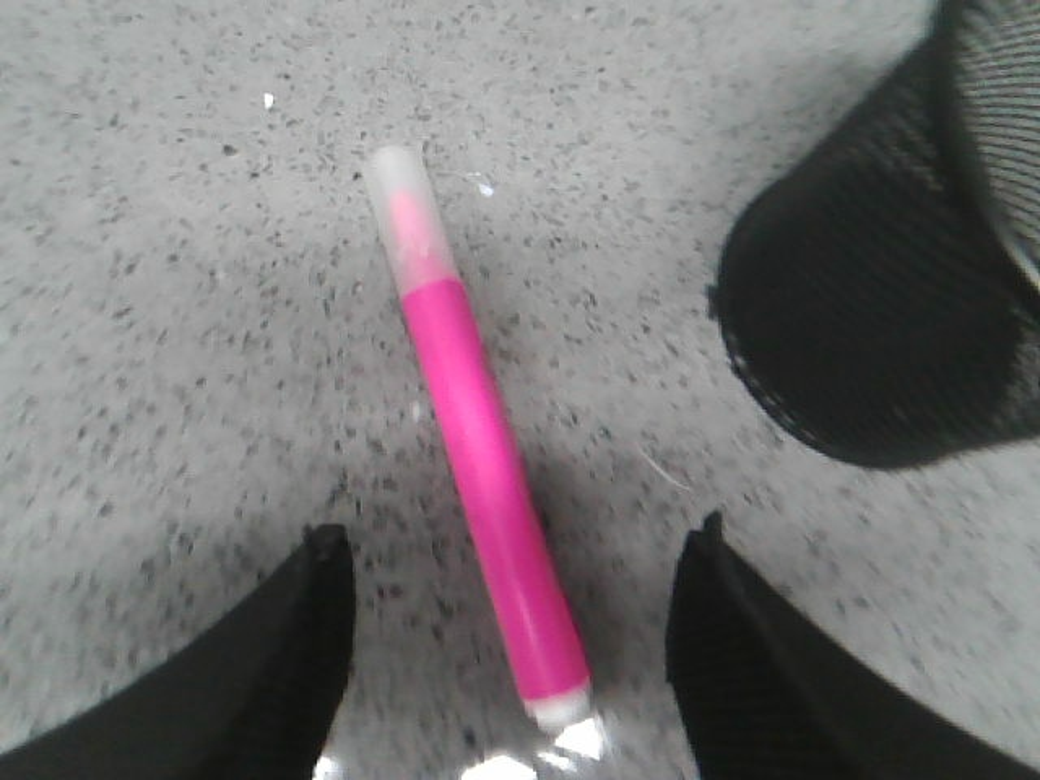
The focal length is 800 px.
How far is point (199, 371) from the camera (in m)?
0.185
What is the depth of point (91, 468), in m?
0.177
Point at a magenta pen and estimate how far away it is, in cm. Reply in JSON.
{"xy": [543, 645], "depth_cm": 16.9}
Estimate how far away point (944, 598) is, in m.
0.197
